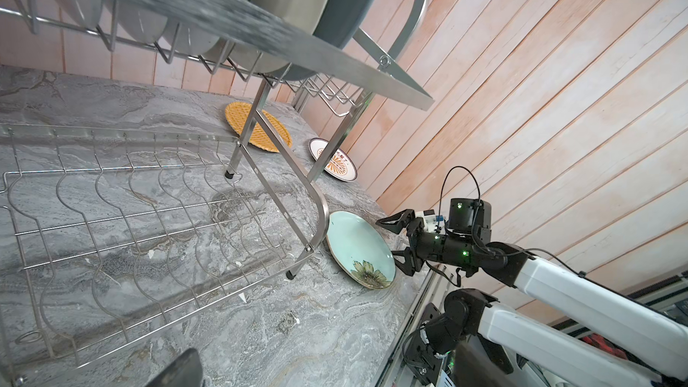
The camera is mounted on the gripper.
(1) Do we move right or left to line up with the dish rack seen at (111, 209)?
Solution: left
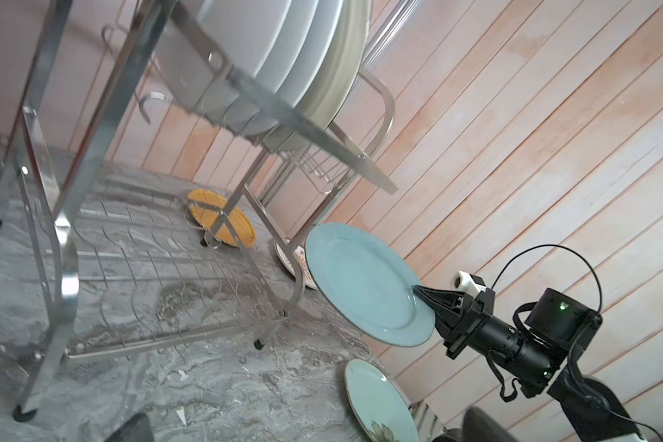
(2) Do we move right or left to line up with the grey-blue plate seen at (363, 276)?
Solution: right
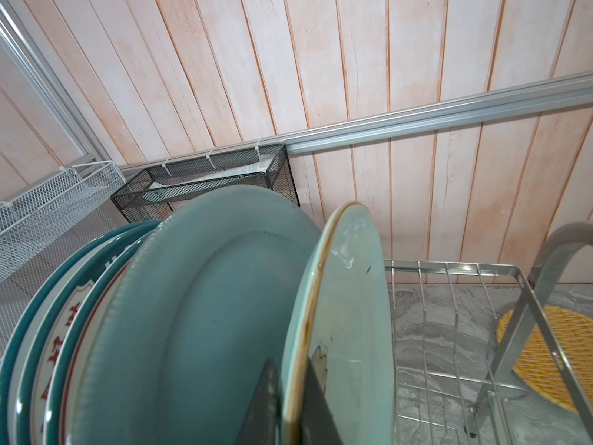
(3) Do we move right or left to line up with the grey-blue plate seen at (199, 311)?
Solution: left
